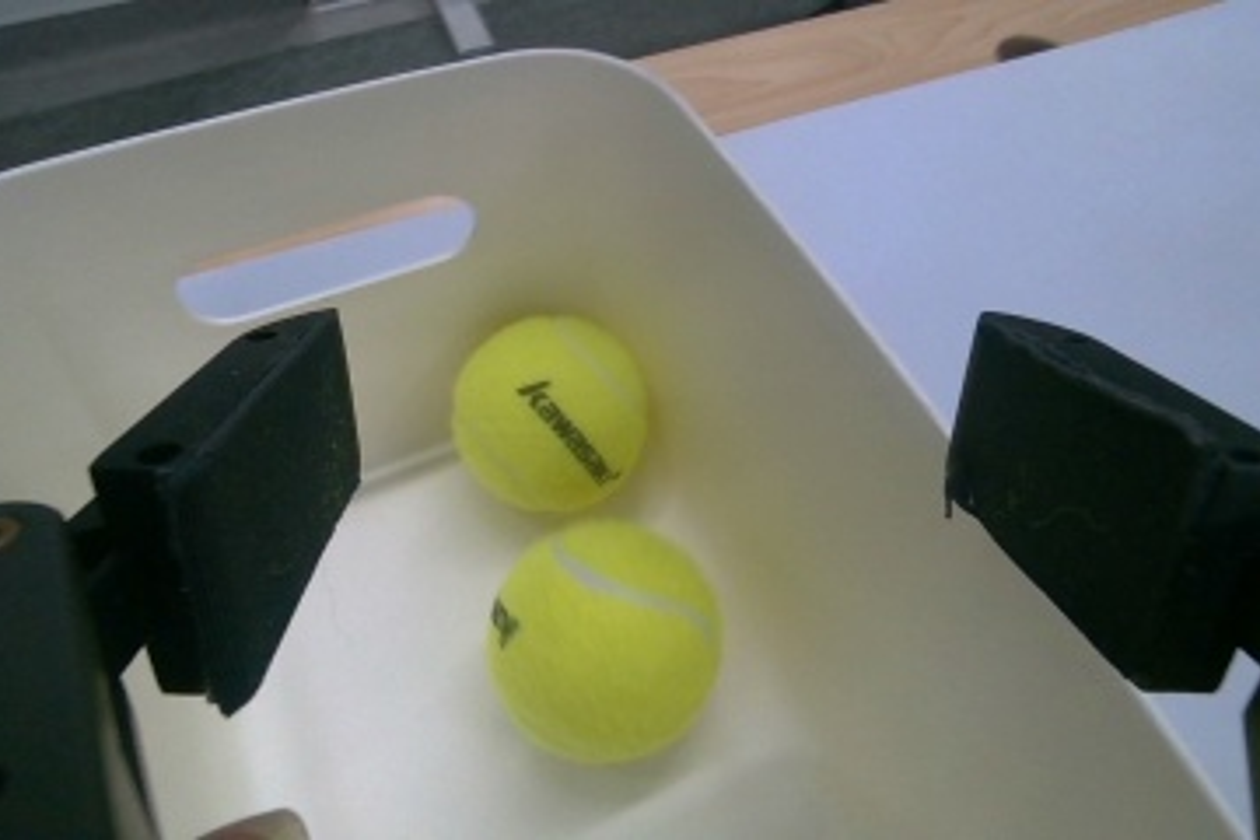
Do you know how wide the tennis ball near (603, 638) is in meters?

0.064 meters

